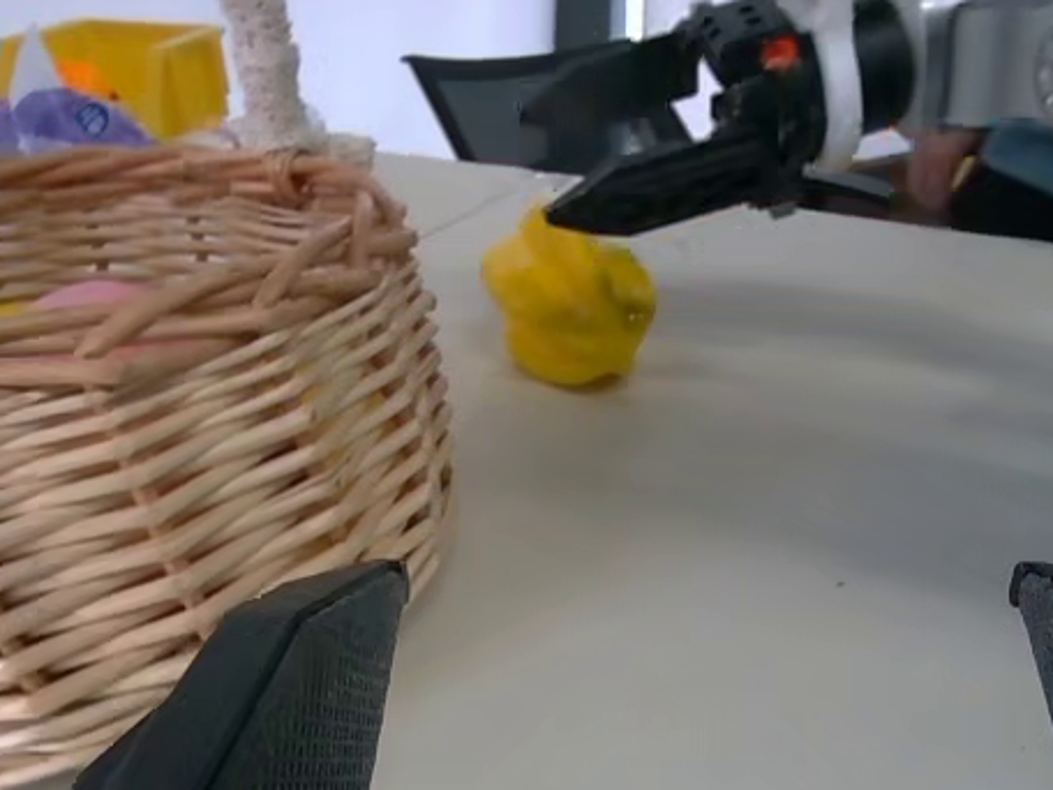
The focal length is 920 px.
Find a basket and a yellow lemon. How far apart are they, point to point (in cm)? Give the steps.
Basket: at (114, 472), depth ≈ 17.5 cm
Yellow lemon: at (576, 299), depth ≈ 37.5 cm
Gap across the image ≈ 11.3 cm
Depth gap = 37.5 - 17.5 = 20.0 cm
Total distance = sqrt(gap across the image^2 + depth gap^2) = sqrt(11.3^2 + 20.0^2) = 23.0 cm
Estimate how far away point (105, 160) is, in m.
0.298
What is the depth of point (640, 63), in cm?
34.3
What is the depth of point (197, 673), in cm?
7.1
